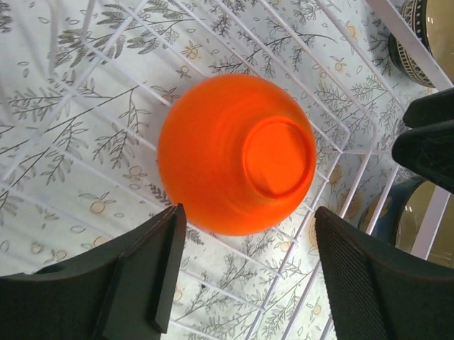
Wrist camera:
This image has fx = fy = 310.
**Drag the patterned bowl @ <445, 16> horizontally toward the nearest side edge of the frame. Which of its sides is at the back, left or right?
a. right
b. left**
b. left

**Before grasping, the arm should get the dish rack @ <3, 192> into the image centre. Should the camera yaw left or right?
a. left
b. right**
a. left

